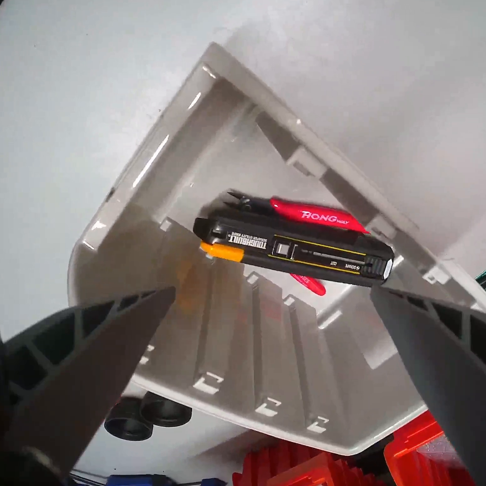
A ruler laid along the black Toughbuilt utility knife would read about 162 mm.
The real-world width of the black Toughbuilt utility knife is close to 39 mm.
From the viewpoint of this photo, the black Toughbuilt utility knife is 230 mm away.
